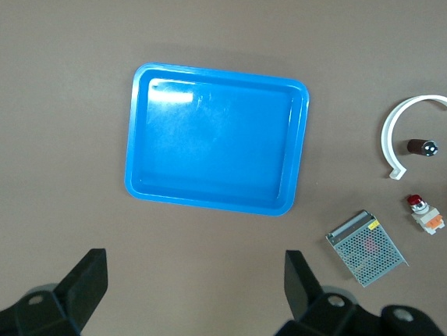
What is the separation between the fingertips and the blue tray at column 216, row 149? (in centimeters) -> about 45.0 cm
